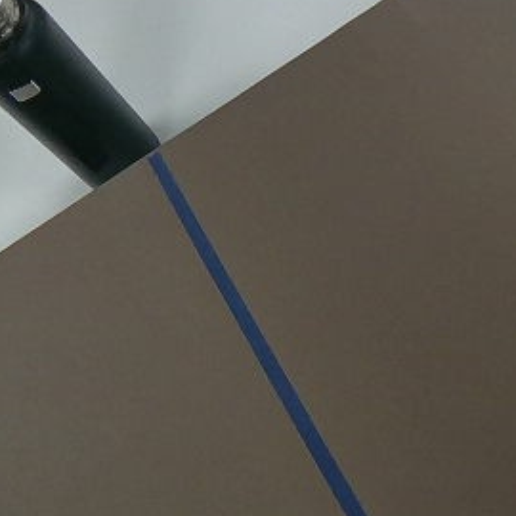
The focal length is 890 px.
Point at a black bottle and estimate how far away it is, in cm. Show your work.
Position in the image: (10, 46)
Endpoints: (0, 105), (68, 37)
Size in pixels = sqrt((68 - 0)**2 + (105 - 37)**2) = 96 px
Real size ~ 6.7 cm
Distance = focal length * real size / size in pixels = 890 * 6.7 / 96 = 62.1 cm
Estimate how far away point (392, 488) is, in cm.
49.6
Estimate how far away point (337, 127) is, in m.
0.607
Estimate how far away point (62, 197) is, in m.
0.773
